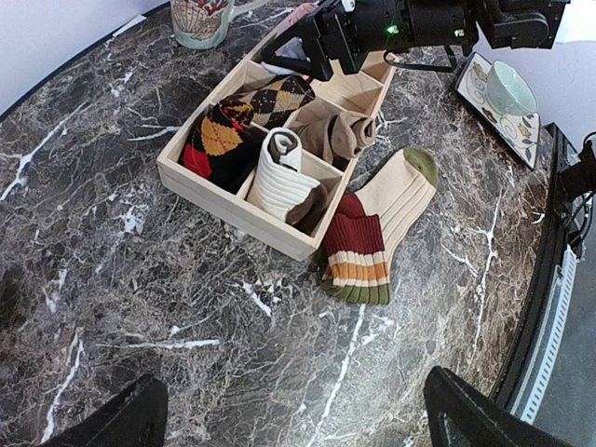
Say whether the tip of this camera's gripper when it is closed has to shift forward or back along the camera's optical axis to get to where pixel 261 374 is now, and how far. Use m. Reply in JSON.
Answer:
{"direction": "forward", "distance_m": 0.179}

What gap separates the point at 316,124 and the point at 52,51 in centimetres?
37.0

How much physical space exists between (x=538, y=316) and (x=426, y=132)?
33.4 cm

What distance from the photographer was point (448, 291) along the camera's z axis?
34.8 cm

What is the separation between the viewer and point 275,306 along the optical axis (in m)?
0.295

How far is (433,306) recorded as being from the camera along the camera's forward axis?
33.6cm

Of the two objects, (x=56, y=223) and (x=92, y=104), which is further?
(x=92, y=104)

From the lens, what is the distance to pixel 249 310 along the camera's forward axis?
288mm

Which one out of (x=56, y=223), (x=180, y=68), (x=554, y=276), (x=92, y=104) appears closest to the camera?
(x=56, y=223)

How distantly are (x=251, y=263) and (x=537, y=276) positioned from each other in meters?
0.443

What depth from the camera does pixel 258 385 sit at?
10.54 inches

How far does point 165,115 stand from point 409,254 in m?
0.320

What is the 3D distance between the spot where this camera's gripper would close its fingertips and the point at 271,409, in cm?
20.7

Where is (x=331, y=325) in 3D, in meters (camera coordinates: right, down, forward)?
(0.040, 0.099, 0.302)

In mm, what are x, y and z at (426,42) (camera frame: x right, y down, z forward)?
(120, -160, 232)

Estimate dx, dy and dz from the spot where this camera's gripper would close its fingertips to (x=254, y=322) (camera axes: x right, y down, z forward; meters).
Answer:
(-0.035, 0.036, 0.193)

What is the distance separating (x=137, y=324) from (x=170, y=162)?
0.148 m

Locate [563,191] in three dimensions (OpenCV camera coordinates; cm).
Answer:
(54.7, -6.7, 47.4)

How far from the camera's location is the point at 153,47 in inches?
14.09

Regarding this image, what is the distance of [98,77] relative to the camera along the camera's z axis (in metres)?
0.325

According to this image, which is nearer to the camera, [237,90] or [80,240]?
[80,240]

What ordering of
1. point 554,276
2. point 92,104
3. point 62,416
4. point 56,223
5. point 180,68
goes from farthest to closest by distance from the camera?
point 554,276 > point 180,68 > point 92,104 > point 56,223 > point 62,416

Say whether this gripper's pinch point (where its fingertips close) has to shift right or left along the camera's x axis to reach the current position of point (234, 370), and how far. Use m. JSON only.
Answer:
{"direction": "left", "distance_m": 0.053}

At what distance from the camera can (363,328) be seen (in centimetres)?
30.8

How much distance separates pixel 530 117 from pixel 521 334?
1.494 feet

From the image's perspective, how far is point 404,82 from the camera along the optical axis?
0.449 meters

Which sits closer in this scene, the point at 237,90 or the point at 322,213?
the point at 322,213
